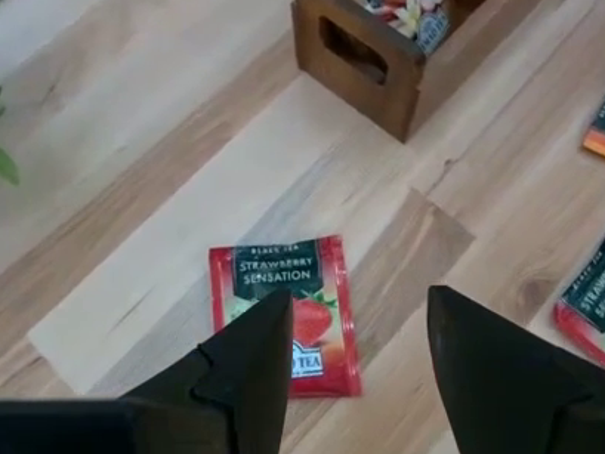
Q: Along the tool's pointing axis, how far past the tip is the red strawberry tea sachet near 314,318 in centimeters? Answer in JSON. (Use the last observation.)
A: {"value_cm": 9.8}
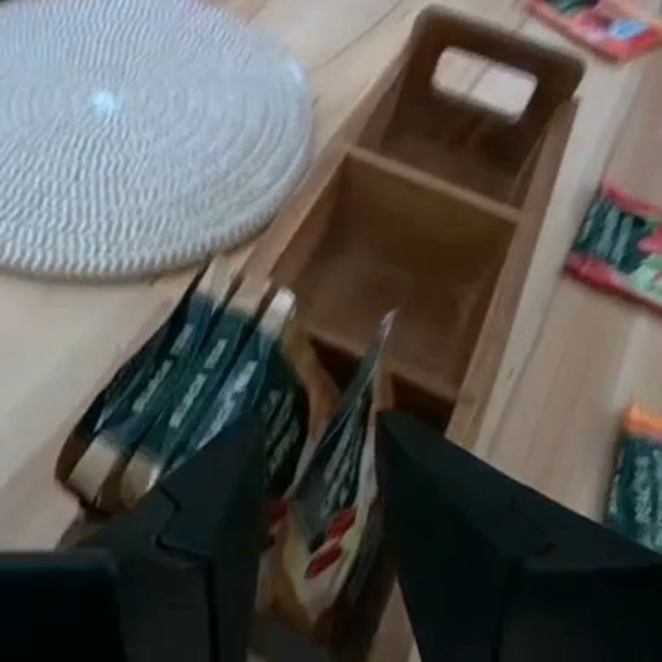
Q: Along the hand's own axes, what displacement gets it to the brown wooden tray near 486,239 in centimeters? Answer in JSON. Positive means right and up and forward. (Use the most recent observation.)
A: {"right_cm": 6.5, "up_cm": 1.6, "forward_cm": 11.2}
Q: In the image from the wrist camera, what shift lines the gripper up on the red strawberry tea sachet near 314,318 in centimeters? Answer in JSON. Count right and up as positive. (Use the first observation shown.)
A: {"right_cm": -1.3, "up_cm": -6.0}
